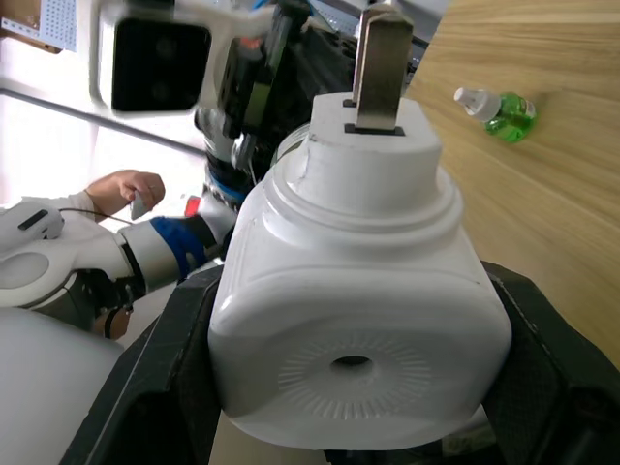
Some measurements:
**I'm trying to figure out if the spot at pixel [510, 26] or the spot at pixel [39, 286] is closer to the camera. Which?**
the spot at pixel [39, 286]

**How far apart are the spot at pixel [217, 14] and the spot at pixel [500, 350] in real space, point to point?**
16.1 cm

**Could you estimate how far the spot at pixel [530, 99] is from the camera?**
38.2 cm

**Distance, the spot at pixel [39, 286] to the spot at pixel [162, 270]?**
8.8 cm

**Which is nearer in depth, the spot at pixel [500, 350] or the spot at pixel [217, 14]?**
the spot at pixel [500, 350]

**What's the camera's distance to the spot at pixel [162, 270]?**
32.6 cm

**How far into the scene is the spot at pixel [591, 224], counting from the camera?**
29.3 cm

